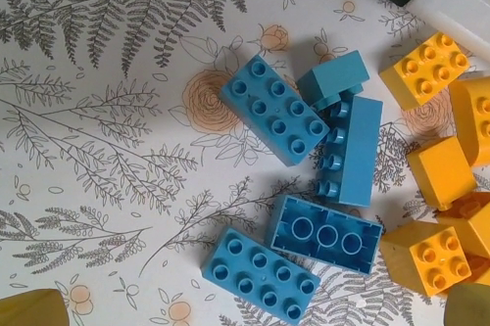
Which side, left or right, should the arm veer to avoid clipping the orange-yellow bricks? left
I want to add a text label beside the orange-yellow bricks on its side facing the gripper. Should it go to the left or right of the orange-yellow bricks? left
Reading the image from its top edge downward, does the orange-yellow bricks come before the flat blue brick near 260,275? yes
